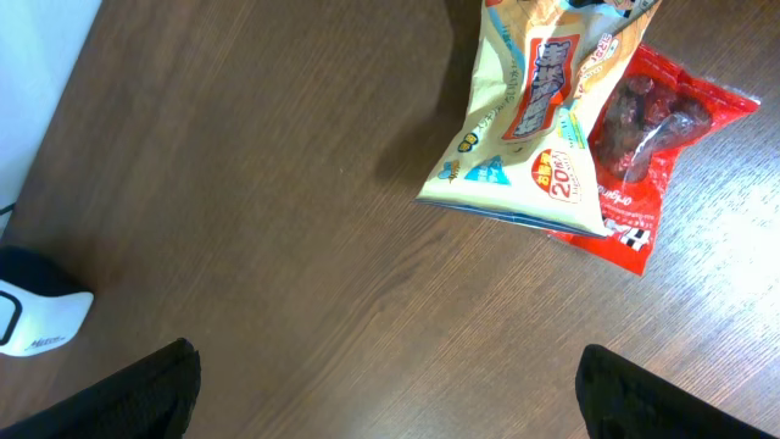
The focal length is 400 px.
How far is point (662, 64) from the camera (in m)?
0.282
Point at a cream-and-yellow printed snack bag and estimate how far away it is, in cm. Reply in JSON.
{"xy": [513, 174], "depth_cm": 27.3}
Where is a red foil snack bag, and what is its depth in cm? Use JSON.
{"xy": [667, 107], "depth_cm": 28.2}
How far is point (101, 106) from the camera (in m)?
0.428
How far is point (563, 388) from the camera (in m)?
0.376
